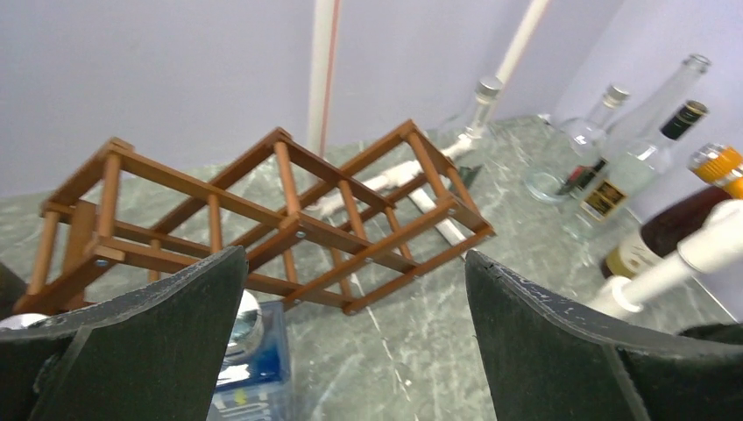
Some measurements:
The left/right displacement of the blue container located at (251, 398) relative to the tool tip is 6.8 centimetres to the left.
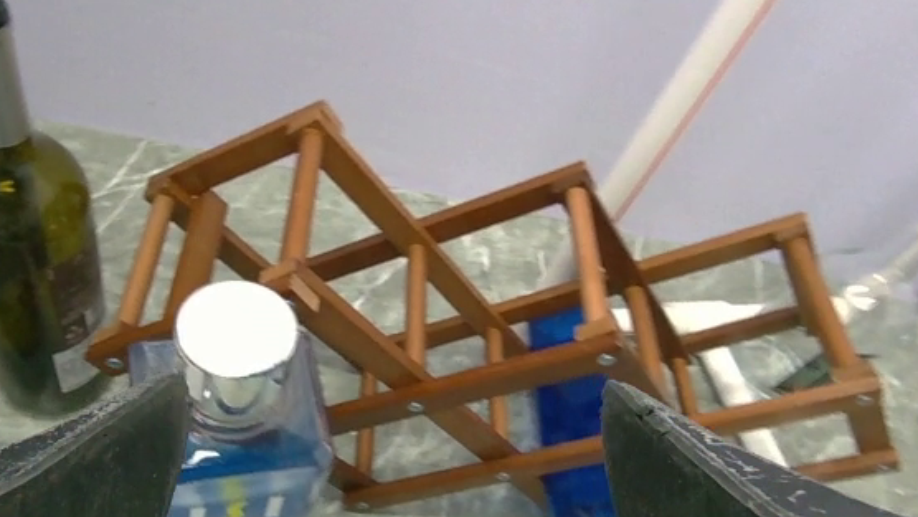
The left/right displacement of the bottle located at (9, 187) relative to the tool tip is 19.3 centimetres to the left.
